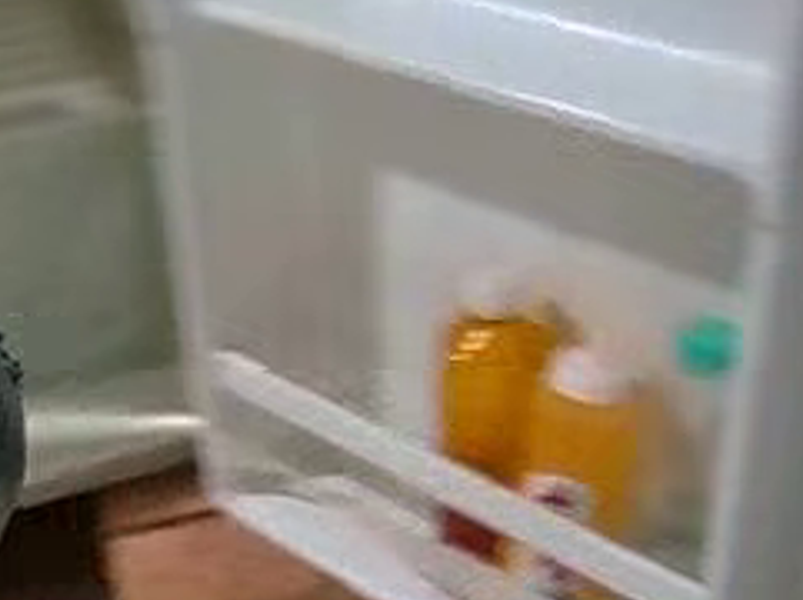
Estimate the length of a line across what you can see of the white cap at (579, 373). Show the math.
True size ~ 4.0 cm
Edge pixels: (551, 364), (630, 390)
Size in the image = sqrt((630 - 551)**2 + (390 - 364)**2) = 83 px
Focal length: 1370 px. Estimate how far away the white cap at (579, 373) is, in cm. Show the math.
Depth = focal length * true size / size in the image = 1370 * 4.0 / 83 = 66.0 cm
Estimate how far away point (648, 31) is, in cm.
57.0
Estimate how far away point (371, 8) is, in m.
0.641
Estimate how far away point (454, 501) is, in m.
0.725
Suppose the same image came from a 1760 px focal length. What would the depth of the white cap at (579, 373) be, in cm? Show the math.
Depth = focal length * true size / size in the image = 1760 * 4.0 / 83 = 84.8 cm
